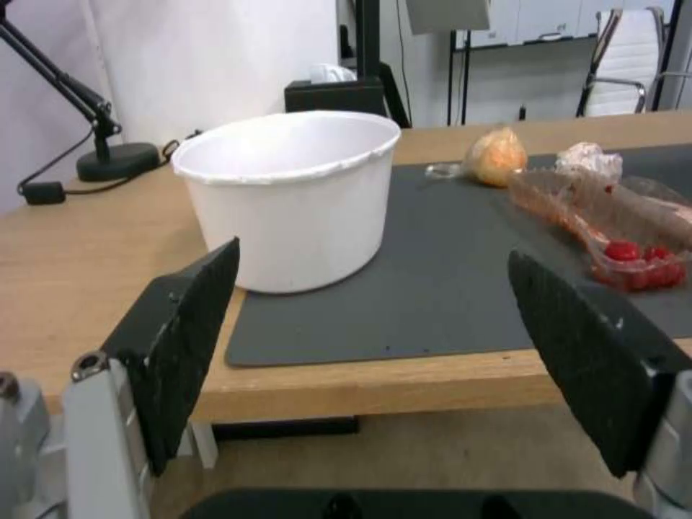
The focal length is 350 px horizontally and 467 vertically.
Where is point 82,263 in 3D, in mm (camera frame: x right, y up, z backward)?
(-305, -4, -401)

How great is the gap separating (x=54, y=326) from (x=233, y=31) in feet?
2.09

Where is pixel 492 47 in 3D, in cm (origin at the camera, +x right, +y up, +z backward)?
(113.7, 123.0, -268.5)

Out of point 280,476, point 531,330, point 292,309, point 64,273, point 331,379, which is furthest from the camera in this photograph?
point 280,476

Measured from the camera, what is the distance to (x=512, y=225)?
397mm

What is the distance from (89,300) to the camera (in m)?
0.34

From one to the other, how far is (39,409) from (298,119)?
422 millimetres

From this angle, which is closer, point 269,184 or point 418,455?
point 269,184

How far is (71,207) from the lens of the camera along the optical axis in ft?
1.79

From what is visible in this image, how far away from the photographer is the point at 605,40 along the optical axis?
84.45 inches

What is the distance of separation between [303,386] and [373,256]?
148 millimetres

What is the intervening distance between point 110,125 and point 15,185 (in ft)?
1.30

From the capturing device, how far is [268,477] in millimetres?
1110

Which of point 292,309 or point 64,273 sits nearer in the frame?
point 292,309

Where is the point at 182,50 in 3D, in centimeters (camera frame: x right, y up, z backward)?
(-37.1, 35.9, -79.3)

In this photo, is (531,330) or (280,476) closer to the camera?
(531,330)

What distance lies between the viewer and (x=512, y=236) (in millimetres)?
379

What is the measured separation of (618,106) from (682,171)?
6.534 feet

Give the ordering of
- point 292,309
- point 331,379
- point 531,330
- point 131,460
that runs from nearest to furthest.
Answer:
point 131,460, point 531,330, point 331,379, point 292,309

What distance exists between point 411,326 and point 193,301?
0.694 feet

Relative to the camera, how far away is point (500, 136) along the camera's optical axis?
0.49m

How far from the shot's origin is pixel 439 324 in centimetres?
27.9

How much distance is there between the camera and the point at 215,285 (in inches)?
4.20
